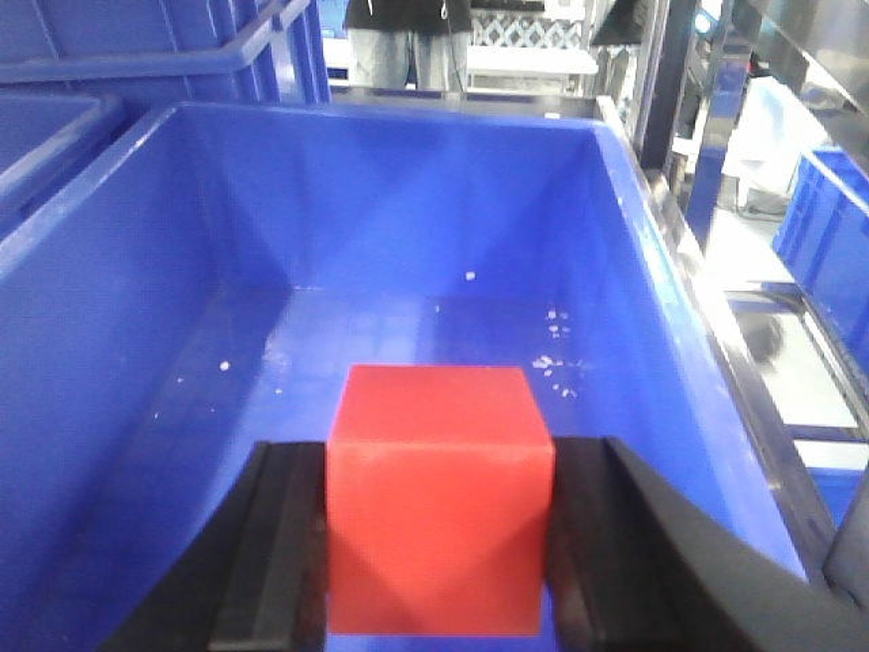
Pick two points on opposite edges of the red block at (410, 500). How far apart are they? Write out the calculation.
Actual span ≈ 3.4 cm
Edge pixels: (327, 499), (549, 502)
Span in the image = √((549 - 327)² + (502 - 499)²) = 222 px
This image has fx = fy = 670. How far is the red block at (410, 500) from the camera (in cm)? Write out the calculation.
Depth = focal length × actual span / span in the image = 670 × 3.4 / 222 = 10.3 cm
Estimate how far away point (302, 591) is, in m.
0.08
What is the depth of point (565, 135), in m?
0.52
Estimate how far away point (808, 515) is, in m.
0.42
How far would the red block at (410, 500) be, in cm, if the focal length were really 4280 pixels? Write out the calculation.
Depth = focal length × actual span / span in the image = 4280 × 3.4 / 222 = 65.5 cm
